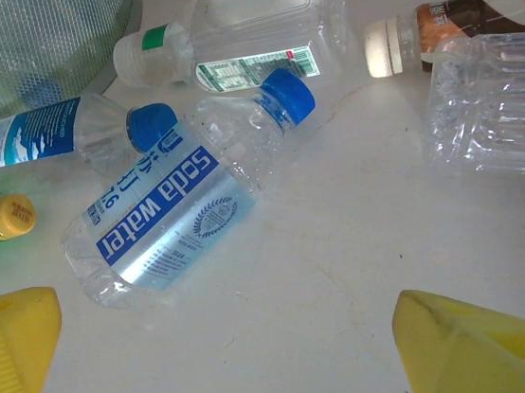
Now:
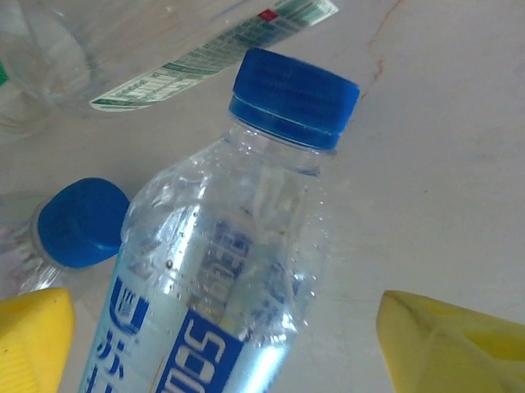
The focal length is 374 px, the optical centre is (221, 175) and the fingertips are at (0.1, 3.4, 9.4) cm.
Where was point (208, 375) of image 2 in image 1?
[194, 175]
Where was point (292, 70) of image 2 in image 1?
[292, 78]
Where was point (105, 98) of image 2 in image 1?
[205, 66]
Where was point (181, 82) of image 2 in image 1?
[240, 79]
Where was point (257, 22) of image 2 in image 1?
[284, 56]
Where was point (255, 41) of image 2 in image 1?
[281, 68]
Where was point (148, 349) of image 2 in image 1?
[170, 160]
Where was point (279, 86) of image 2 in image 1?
[285, 81]
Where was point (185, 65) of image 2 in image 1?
[247, 66]
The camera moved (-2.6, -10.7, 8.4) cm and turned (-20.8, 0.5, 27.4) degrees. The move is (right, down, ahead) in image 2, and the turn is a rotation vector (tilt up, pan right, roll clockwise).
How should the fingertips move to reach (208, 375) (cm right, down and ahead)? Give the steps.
In image 1: (194, 175)
Lens distortion: small
Without the rotation = (194, 175) rotated by (20.8, -0.5, -27.4) degrees = (159, 53)
Shift in y = 53 − 375 = -322 px
Pixels from centre = 53 − 175 = -122 px
Depth = (focal length × move down − pixels from centre × move ahead) ÷ shift = (374 × (-10.7) − (-122) × 8.4) ÷ (-322) = (-4001.8 − (-1024.8)) ÷ (-322) = -2977 ÷ (-322) = 9.2 cm
Right of the camera = (x − centre x) × depth ÷ focal length = (208 − 221) × 9.2 ÷ 374 = -0.3 cm
Down from the camera = (y − centre y) × depth ÷ focal length = (375 − 175) × 9.2 ÷ 374 = 4.9 cm
Offset = (right, down, depth) − fingertips = (-0.3, 4.9, 9.2) − (0.1, 3.4, 9.4) = (-0.4, 1.5, -0.2) cm
Is that point where the fingertips would close? maybe
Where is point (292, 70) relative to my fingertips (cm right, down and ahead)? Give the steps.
In image 1: (292, 78)
Lens distortion: small
Without the rotation = (292, 78) rotated by (20.8, -0.5, -27.4) degrees = (203, -112)
Shift in y = -112 − 70 = -182 px
Pixels from centre = -112 − 175 = -287 px
Depth = (focal length × move down − pixels from centre × move ahead) ÷ shift = (374 × (-10.7) − (-287) × 8.4) ÷ (-182) = (-4001.8 − (-2410.8)) ÷ (-182) = -1591 ÷ (-182) = 8.7 cm
Right of the camera = (x − centre x) × depth ÷ focal length = (292 − 221) × 8.7 ÷ 374 = 1.7 cm
Down from the camera = (y − centre y) × depth ÷ focal length = (70 − 175) × 8.7 ÷ 374 = -2.4 cm
Offset = (right, down, depth) − fingertips = (1.7, -2.4, 8.7) − (0.1, 3.4, 9.4) = (1.6, -5.8, -0.7) cm
Is that point where the fingertips would close? no
